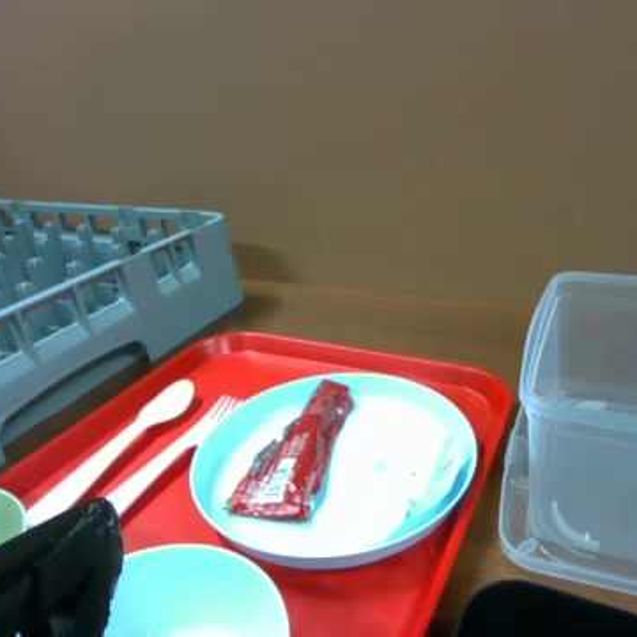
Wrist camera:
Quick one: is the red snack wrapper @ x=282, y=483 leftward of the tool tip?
yes
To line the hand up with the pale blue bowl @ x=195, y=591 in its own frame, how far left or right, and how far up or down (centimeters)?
9.6 to the left / 15.9 down
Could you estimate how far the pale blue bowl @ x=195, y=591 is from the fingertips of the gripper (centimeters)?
22.1
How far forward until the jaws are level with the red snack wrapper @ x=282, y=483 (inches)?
8.3
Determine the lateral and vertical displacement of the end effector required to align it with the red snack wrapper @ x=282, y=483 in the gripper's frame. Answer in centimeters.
7.3 to the left / 17.3 down
